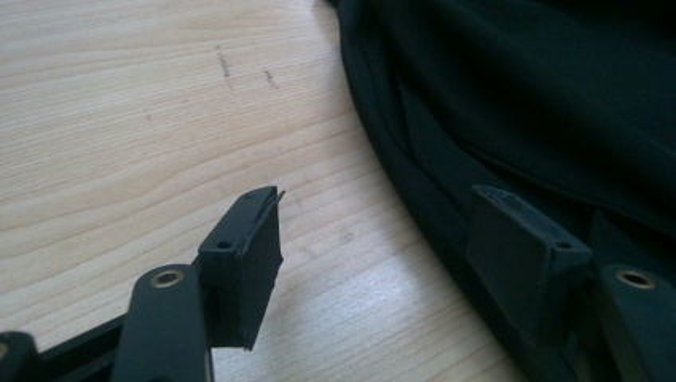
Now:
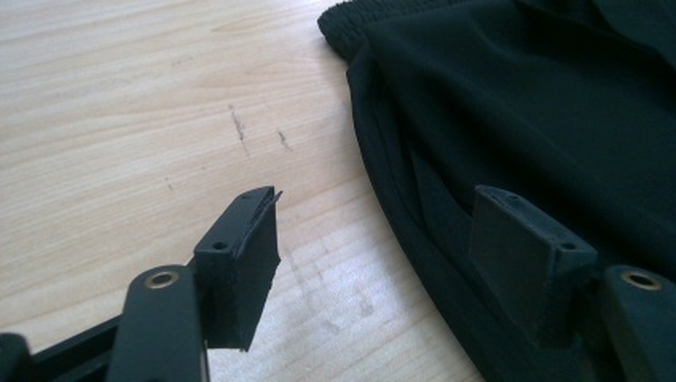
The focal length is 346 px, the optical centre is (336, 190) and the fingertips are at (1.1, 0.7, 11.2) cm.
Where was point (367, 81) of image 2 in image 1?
[357, 13]
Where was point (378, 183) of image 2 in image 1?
[369, 122]
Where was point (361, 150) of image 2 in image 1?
[351, 92]
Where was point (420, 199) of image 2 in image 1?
[408, 130]
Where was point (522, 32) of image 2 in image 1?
out of view
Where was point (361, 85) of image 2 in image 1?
[350, 18]
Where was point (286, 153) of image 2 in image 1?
[271, 90]
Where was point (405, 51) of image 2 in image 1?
out of view
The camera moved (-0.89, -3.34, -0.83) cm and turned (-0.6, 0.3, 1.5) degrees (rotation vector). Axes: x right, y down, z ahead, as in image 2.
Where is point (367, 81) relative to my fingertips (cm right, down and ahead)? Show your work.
In image 1: (357, 13)
Lens distortion: small
With the camera's turn undone = (357, 13) rotated by (0.6, -0.3, -1.5) degrees = (351, 8)
Parallax in y = 8 − 81 = -73 px
Pixels from centre = 8 − 190 = -182 px
Depth = (focal length × move down − pixels from centre × move ahead) / parallax = (346 × (-3.34) − (-182) × (-0.83)) / (-73) = (-1155.64 − 151.06) / (-73) = -1306.7 / (-73) = 17.9 cm
Right of the camera = (x − centre x) × depth / focal length = (367 − 336) × 17.9 / 346 = 1.6 cm
Down from the camera = (y − centre y) × depth / focal length = (81 − 190) × 17.9 / 346 = -5.6 cm
From the fingertips = (right, down, depth) − fingertips = (1.6, -5.6, 17.9) − (1.1, 0.7, 11.2) = (0.5, -6.3, 6.7) cm
Would closing now pinch that exact spot? no
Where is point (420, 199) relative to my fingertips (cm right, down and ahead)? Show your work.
In image 1: (408, 130)
Lens distortion: small
With the camera's turn undone = (408, 130) rotated by (0.6, -0.3, -1.5) degrees = (405, 124)
Parallax in y = 124 − 199 = -75 px
Pixels from centre = 124 − 190 = -66 px
Depth = (focal length × move down − pixels from centre × move ahead) / parallax = (346 × (-3.34) − (-66) × (-0.83)) / (-75) = (-1155.64 − 54.78) / (-75) = -1210.42 / (-75) = 16.1 cm
Right of the camera = (x − centre x) × depth / focal length = (420 − 336) × 16.1 / 346 = 3.9 cm
Down from the camera = (y − centre y) × depth / focal length = (199 − 190) × 16.1 / 346 = 0.4 cm
From the fingertips = (right, down, depth) − fingertips = (3.9, 0.4, 16.1) − (1.1, 0.7, 11.2) = (2.8, -0.3, 4.9) cm
Would closing now pinch that exact spot? no
